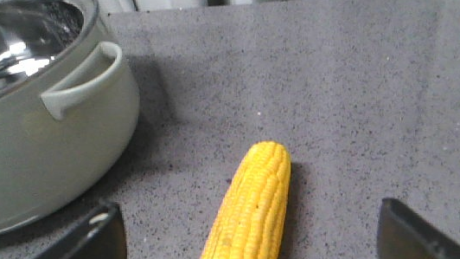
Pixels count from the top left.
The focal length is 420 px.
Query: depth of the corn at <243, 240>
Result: 27.7 cm
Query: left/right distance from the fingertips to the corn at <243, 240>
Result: left by 0.3 cm
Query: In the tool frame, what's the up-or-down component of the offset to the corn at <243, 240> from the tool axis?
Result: down by 10.3 cm
